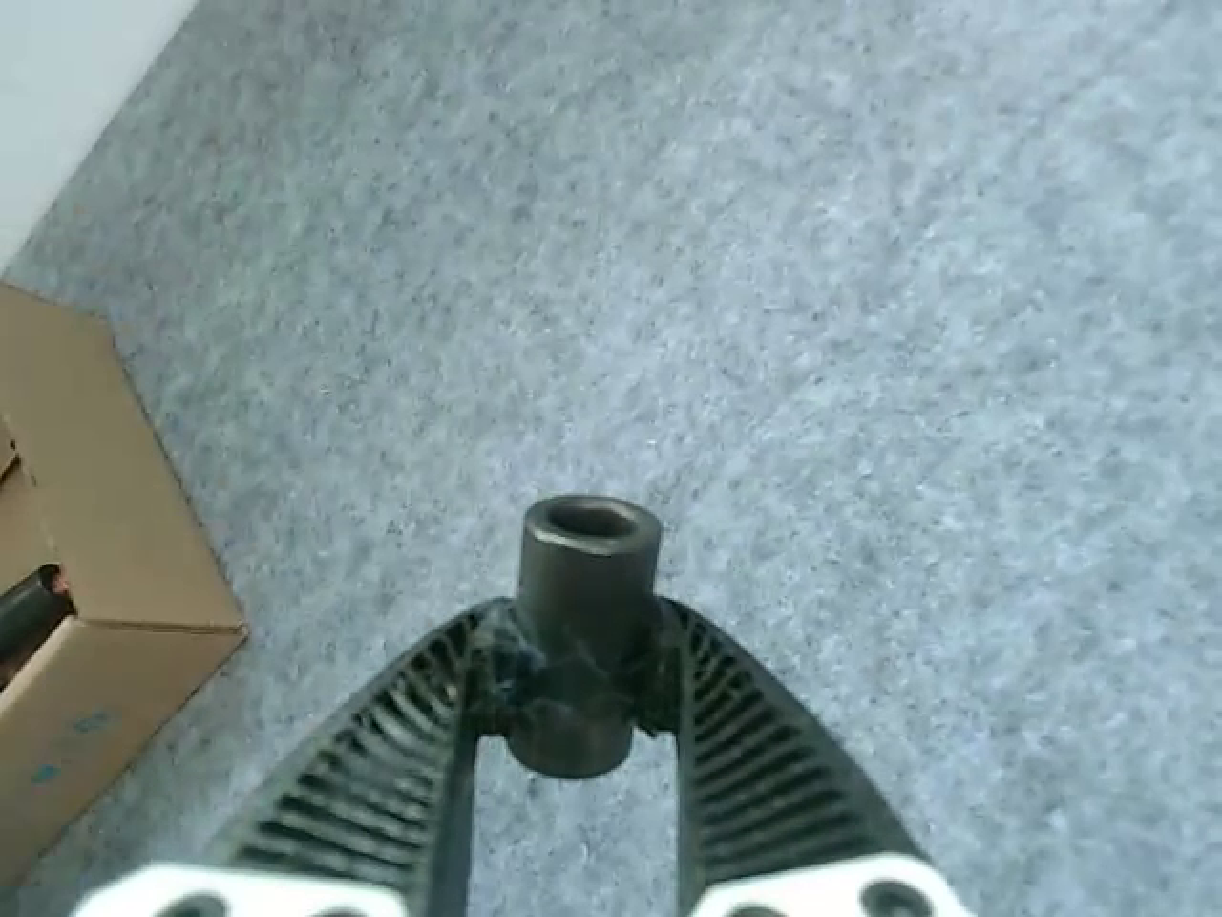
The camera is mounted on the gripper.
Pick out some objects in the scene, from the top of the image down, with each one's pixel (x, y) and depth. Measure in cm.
1. brown cardboard box: [88, 490], 24.7 cm
2. black cylindrical part: [29, 610], 27.4 cm

